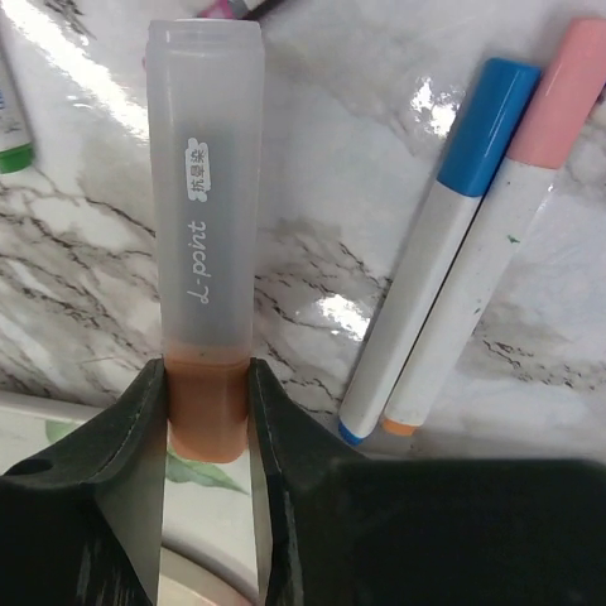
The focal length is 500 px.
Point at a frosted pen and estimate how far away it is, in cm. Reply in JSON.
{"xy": [205, 190], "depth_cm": 10.4}
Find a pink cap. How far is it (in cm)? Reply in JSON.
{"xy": [572, 82], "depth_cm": 10.6}
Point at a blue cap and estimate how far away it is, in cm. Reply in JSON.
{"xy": [491, 120], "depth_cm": 11.3}
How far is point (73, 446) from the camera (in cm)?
8.4
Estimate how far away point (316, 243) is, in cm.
14.7
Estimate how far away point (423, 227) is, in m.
0.13
